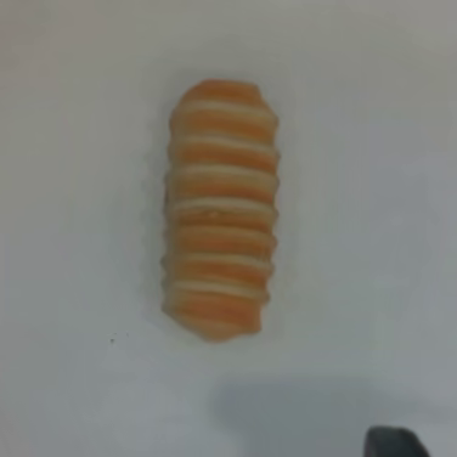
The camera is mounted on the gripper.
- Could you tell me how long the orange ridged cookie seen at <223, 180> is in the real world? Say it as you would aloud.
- fifteen centimetres
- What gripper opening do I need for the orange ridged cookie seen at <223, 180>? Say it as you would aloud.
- six centimetres
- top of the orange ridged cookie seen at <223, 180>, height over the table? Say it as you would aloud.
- four centimetres
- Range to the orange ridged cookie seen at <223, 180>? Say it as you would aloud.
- forty centimetres
